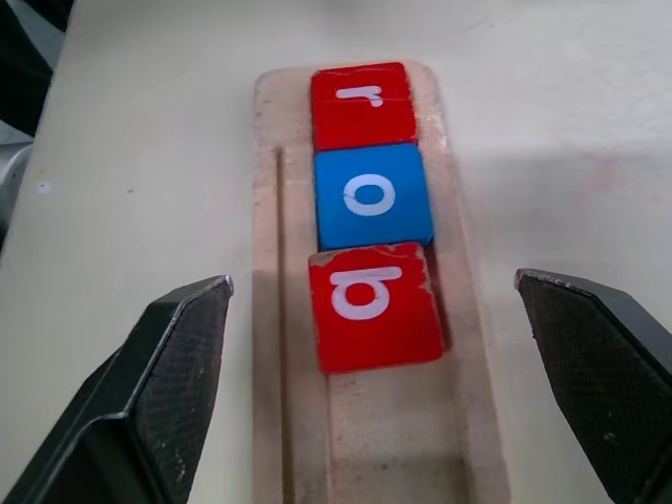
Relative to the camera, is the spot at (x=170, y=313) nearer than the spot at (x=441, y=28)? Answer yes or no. yes
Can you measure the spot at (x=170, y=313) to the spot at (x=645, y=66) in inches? Between the spot at (x=170, y=313) and the spot at (x=645, y=66), the distance is 6.4 inches.
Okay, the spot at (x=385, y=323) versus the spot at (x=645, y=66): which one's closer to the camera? When the spot at (x=385, y=323) and the spot at (x=645, y=66) are compared by distance to the camera, the closer is the spot at (x=385, y=323).
